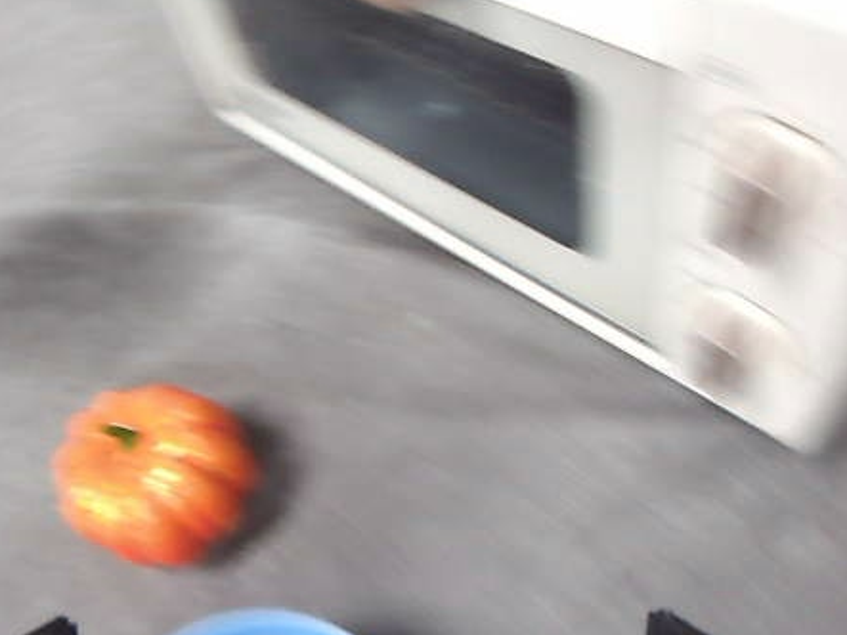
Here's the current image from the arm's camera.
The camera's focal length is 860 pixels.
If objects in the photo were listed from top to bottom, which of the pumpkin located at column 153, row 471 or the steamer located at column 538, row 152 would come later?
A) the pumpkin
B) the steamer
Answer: A) the pumpkin
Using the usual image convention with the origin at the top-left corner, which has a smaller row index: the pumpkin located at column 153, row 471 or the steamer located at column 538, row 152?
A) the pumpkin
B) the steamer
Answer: B) the steamer
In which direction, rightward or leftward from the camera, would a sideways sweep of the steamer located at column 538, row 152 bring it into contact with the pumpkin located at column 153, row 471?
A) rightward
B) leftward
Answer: B) leftward
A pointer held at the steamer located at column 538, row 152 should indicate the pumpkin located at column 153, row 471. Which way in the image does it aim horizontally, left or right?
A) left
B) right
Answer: A) left
